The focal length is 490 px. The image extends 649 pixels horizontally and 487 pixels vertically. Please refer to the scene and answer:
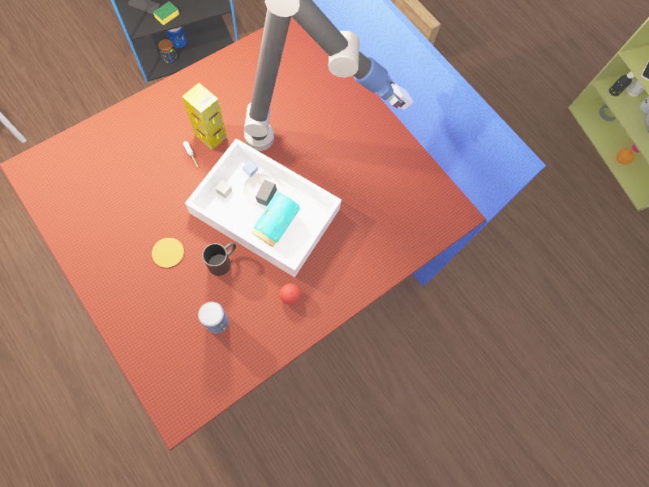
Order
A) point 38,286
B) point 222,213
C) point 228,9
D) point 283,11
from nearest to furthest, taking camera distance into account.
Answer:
point 283,11, point 222,213, point 38,286, point 228,9

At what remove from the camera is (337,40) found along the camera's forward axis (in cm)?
114.3

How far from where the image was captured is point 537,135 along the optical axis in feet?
8.770

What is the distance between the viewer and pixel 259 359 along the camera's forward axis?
54.42 inches

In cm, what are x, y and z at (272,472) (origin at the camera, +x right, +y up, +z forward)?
(-21.6, -94.5, 203.8)

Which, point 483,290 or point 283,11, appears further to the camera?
point 483,290

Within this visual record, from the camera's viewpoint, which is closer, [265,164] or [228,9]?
[265,164]

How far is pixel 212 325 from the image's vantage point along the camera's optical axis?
1.286 m

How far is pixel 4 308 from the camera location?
7.177 ft

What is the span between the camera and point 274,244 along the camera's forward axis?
144.9 centimetres

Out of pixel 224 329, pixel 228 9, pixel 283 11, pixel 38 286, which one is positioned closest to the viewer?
pixel 283 11

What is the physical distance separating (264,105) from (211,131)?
0.699 feet

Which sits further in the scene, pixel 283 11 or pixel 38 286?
pixel 38 286

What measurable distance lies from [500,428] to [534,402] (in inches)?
7.76

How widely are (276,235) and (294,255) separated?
0.313 feet

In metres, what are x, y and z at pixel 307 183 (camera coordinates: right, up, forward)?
(-0.050, 0.182, 1.490)

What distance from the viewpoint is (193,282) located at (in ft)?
4.734

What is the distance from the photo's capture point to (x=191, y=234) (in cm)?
149.1

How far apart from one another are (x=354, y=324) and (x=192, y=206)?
42.74 inches

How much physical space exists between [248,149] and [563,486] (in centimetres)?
190.2

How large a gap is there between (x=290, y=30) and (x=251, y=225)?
0.760 meters

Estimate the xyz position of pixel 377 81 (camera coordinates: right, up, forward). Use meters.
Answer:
(0.135, 0.410, 1.252)

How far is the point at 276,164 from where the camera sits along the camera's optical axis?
4.935 ft
